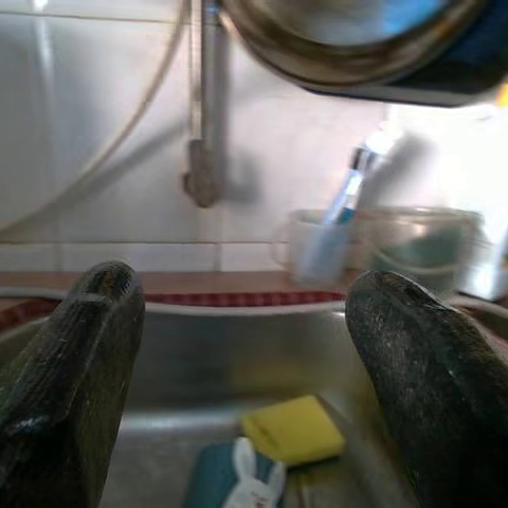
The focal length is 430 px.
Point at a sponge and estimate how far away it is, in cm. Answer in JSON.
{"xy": [294, 428], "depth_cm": 44.8}
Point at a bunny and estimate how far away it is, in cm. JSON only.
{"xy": [248, 481], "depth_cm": 33.0}
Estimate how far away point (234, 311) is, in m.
0.435
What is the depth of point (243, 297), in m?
0.455
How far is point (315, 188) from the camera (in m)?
0.500
